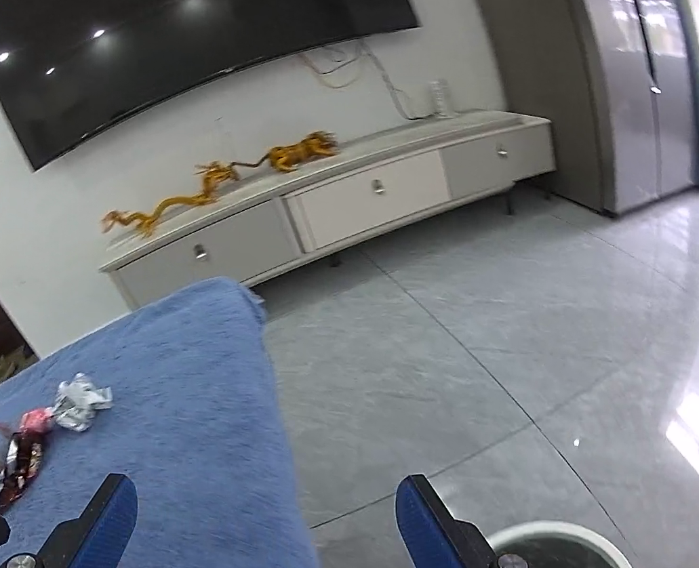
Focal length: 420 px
[request] Do you have the crumpled silver wrapper in sight?
[reply] yes
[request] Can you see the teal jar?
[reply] no
[request] What's the length of the vector from the surface at <114, 314> to the white trash bin at <591, 544>? A rough figure will do. Reply in plain English. Write "None" for anything that's not in the picture.
[reply] Just about 177 cm.
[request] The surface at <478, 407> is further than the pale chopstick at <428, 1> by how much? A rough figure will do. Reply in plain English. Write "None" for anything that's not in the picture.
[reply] None
[request] does the dark red foil wrapper sit closer to the lens than the surface at <405, 160> does
Write "None" for anything that's not in the picture.
[reply] yes
